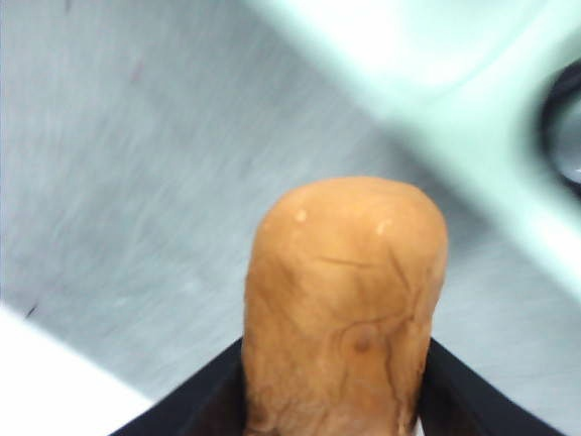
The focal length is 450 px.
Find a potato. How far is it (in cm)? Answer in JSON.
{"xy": [342, 323], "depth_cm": 9.1}
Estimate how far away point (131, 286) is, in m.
0.253
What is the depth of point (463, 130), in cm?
17.7
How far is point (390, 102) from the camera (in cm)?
18.0
